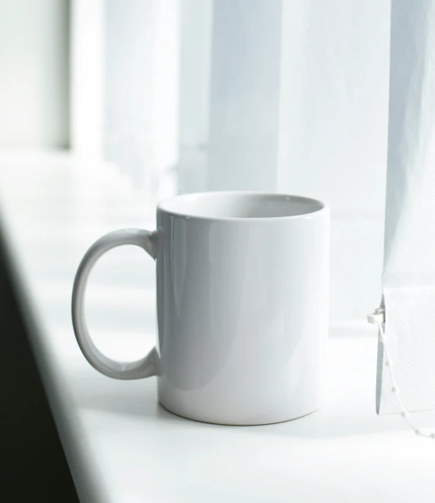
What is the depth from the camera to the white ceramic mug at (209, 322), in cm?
74.9
